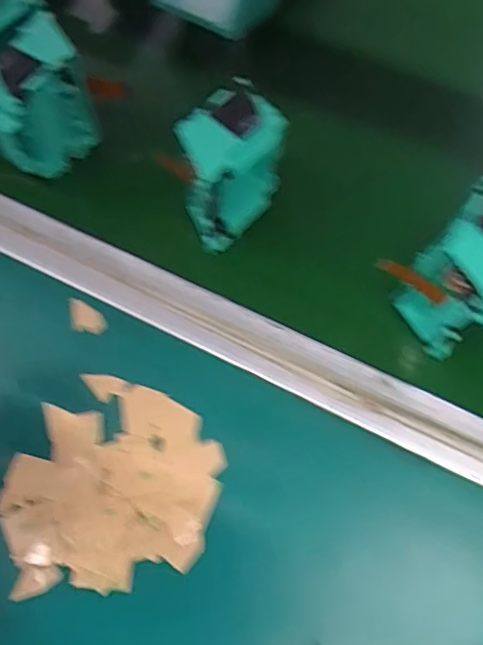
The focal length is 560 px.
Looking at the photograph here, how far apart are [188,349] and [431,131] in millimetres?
254

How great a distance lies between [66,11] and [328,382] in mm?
380

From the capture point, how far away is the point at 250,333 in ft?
1.17

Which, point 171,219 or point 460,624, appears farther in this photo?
point 171,219

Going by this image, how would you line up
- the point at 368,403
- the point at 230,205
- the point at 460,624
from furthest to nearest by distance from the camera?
the point at 230,205 > the point at 368,403 > the point at 460,624

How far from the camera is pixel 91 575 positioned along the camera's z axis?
291mm

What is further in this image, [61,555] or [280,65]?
[280,65]

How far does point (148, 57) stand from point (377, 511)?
1.297 feet

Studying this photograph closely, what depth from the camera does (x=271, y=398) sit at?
0.34 meters

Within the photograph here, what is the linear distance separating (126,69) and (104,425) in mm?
310

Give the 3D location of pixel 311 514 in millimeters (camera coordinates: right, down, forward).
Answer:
(39, 107, 308)

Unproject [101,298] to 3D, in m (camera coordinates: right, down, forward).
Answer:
(-0.092, -0.015, 0.369)

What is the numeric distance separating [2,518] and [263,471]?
150 millimetres

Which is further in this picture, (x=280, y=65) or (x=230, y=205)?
(x=280, y=65)

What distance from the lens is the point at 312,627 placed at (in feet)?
0.94

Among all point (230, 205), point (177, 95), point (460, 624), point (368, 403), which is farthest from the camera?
point (177, 95)

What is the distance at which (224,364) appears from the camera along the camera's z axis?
0.35m

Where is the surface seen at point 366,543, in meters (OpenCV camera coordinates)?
(0.068, 0.120, 0.300)

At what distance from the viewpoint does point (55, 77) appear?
36.5 cm

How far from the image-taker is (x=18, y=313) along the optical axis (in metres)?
0.37

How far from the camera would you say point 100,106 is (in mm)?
413

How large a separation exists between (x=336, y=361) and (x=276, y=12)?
0.29 meters

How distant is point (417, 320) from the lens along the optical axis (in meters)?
0.35
